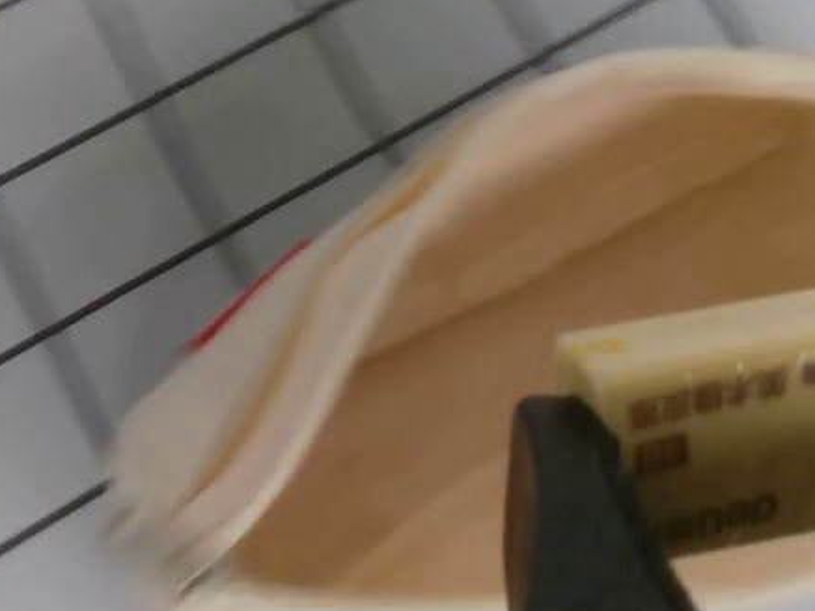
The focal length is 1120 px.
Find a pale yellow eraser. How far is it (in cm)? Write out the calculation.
Pixel: (741, 405)
Edge pixels: (721, 306), (763, 539)
Size in pixels = sqrt((763 - 721)**2 + (539 - 306)**2) = 237 px
Actual size ~ 2.4 cm
Depth = focal length * actual size / size in pixels = 1120 * 2.4 / 237 = 11.3 cm
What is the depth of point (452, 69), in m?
0.312
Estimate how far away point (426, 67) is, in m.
0.312
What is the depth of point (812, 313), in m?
0.116
